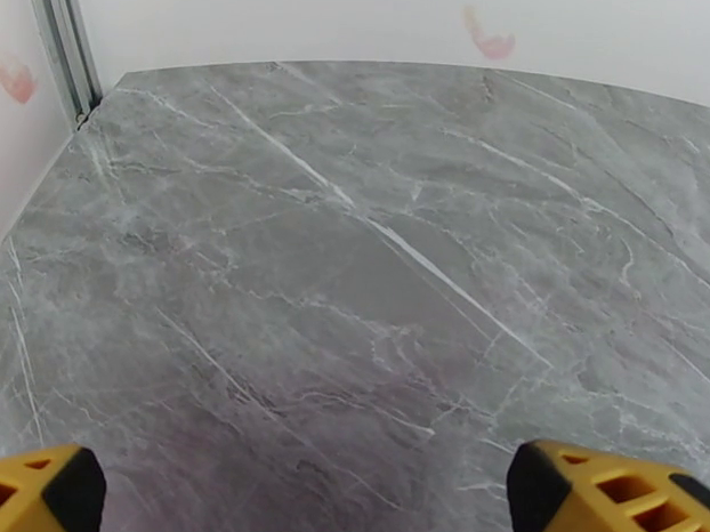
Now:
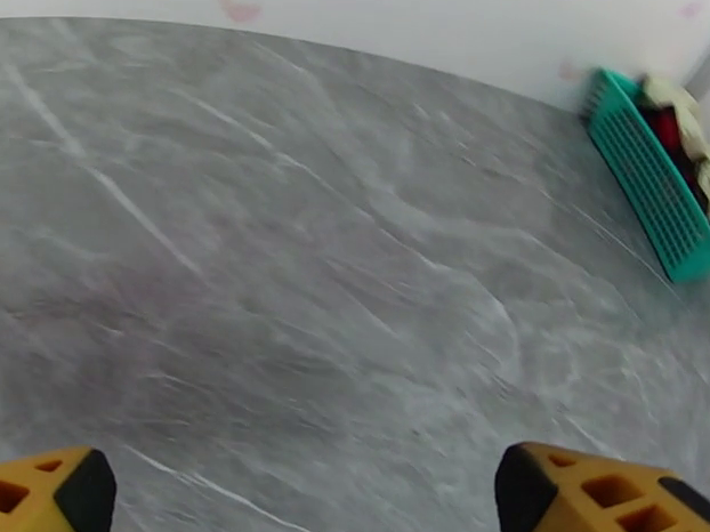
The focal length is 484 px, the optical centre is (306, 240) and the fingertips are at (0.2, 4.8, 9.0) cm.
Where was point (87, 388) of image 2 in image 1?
[385, 509]
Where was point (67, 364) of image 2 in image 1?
[356, 477]
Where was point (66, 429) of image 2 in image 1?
out of view
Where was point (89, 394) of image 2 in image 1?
[388, 517]
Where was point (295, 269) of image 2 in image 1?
[629, 333]
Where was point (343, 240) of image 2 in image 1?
[668, 293]
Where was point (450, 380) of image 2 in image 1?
out of view
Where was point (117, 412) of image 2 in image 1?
out of view
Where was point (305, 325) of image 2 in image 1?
[649, 401]
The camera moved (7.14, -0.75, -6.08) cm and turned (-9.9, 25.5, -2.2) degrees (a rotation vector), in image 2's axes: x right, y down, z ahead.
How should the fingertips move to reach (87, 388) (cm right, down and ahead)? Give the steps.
Match in image 1: (385, 509)
Lens distortion: too large to triangulate
Estimated depth ≈ 23.4 cm
Right of the camera ≈ -12.0 cm
Down from the camera ≈ 8.1 cm
From the fingertips = (right, down, depth) − fingertips = (-12.0, 8.1, 23.4) − (0.2, 4.8, 9.0) = (-12.2, 3.3, 14.4) cm
Would closing now pinch that exact spot? no
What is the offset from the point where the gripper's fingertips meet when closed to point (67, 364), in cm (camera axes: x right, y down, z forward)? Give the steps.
Match in image 1: (356, 477)
Lens distortion: too large to triangulate
Estimated depth ≈ 23.7 cm
Right of the camera ≈ -13.3 cm
Down from the camera ≈ 6.9 cm
From the fingertips = (right, down, depth) − fingertips = (-13.3, 6.9, 23.7) − (0.2, 4.8, 9.0) = (-13.5, 2.1, 14.7) cm
Would closing now pinch that exact spot? no
